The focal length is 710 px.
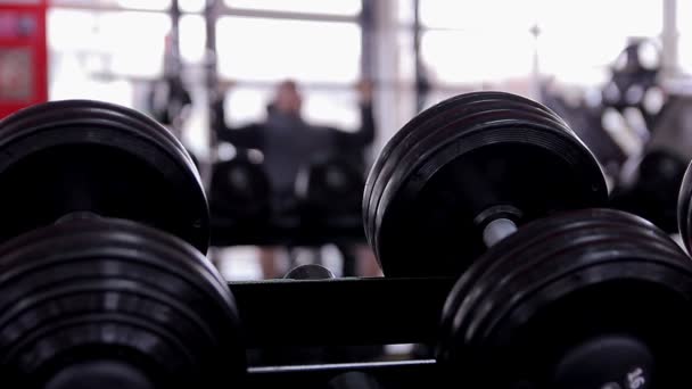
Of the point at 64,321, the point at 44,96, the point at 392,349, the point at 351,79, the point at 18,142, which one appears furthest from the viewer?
the point at 351,79

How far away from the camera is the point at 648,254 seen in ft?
1.94

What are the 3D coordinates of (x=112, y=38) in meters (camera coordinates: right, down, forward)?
(-1.69, -1.13, 5.15)

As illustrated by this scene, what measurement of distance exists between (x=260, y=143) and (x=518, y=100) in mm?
3131

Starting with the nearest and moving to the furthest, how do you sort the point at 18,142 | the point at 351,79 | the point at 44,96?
the point at 18,142 < the point at 44,96 < the point at 351,79

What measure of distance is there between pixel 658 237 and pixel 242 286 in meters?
0.44

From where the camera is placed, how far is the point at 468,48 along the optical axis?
6.10 metres

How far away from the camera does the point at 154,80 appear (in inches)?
168

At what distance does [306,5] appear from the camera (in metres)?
5.72

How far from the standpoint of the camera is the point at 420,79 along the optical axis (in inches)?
208

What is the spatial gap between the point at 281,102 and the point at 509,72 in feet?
9.47

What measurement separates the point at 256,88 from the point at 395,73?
4.21ft

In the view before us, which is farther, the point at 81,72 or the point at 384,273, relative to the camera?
the point at 81,72

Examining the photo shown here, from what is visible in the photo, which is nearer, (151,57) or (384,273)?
(384,273)

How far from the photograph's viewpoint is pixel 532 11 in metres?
6.25

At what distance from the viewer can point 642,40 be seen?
482cm

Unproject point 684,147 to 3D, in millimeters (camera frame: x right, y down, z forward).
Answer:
(2228, -311, 4688)

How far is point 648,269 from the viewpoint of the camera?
59 cm

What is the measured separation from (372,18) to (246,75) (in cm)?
128

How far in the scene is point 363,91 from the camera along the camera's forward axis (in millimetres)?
4234

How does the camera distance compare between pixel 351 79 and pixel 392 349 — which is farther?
pixel 351 79

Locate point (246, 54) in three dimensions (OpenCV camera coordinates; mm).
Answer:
(-781, -1103, 5590)

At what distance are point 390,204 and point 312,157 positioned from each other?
3.10 m
